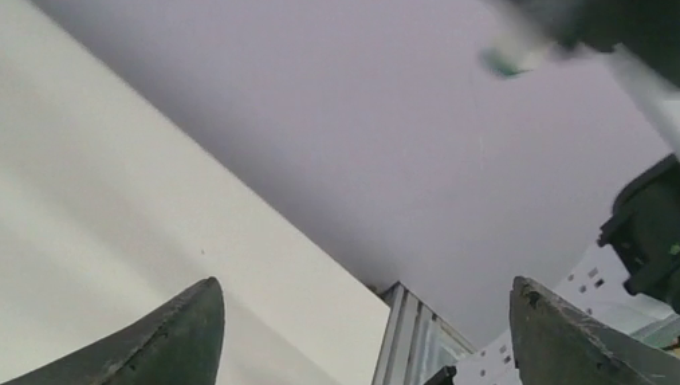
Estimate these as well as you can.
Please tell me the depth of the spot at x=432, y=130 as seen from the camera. Depth: 29.8 inches.
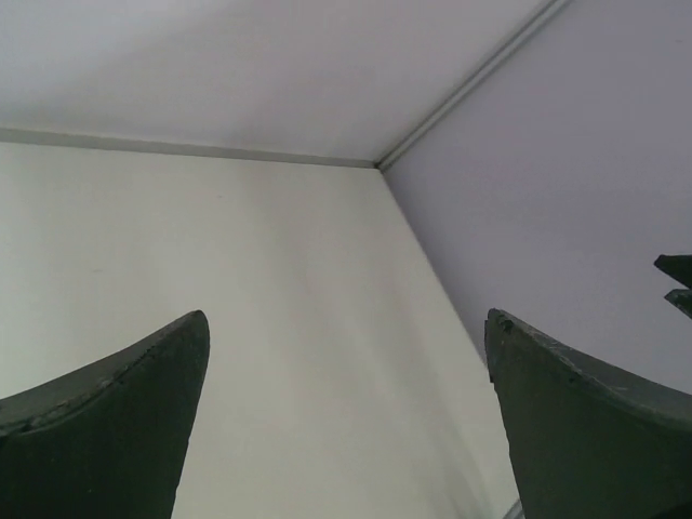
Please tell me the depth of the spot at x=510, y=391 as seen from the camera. Depth: 4.8 inches.
